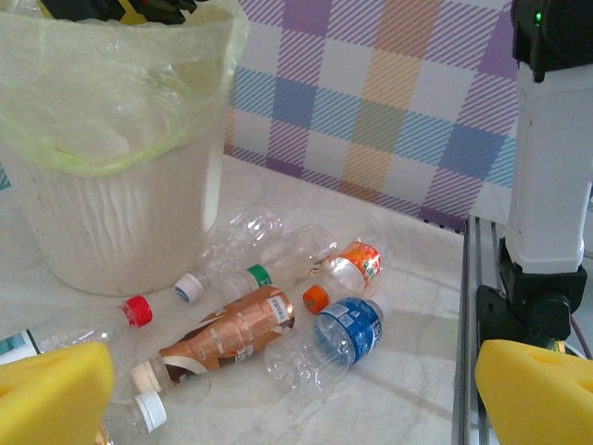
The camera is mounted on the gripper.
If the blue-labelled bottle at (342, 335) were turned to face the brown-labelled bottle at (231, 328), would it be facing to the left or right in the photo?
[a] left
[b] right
[a] left
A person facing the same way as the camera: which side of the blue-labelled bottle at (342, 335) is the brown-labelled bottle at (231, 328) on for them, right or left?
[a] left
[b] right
[a] left
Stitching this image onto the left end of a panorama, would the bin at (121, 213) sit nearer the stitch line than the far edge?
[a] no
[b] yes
[a] no
